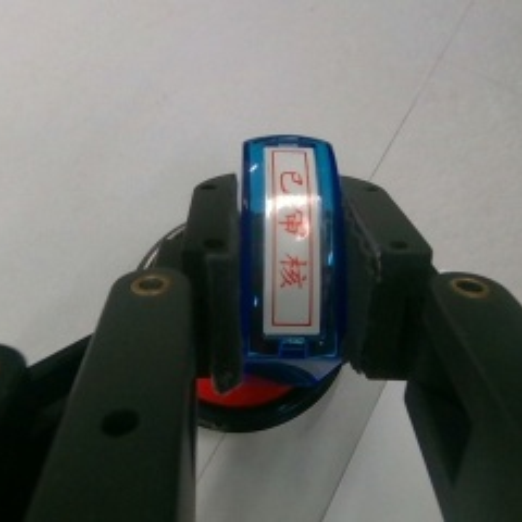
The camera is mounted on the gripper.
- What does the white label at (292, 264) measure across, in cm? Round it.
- 1cm.
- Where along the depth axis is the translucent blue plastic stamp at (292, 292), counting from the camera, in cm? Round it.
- 10cm.
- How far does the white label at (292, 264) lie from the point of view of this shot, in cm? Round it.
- 10cm.
